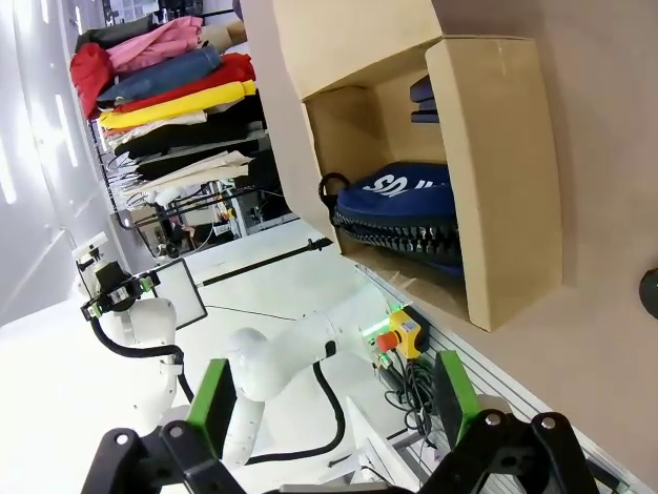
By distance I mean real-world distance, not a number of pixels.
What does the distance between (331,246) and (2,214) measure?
271.8 cm

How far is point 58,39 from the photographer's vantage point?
4066 millimetres

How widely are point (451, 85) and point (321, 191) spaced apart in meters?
0.239

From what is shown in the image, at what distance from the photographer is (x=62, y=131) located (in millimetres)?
3986

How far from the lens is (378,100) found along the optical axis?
0.410m

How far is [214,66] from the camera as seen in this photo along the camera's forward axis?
5.115ft

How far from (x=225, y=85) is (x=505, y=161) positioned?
1.639 metres

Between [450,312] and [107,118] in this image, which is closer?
[450,312]

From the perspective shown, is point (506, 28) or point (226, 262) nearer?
point (506, 28)

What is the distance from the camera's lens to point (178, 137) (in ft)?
5.467

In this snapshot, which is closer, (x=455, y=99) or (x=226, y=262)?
(x=455, y=99)

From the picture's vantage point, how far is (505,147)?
0.209 m

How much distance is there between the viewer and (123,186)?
1807mm

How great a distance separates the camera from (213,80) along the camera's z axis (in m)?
1.578

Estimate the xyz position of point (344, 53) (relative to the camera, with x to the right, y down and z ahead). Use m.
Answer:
(0.012, -0.153, 0.275)

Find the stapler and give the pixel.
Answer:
(424, 103)

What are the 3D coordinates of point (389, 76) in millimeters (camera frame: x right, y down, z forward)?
(58, -164, 339)

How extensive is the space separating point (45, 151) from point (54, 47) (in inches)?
78.77
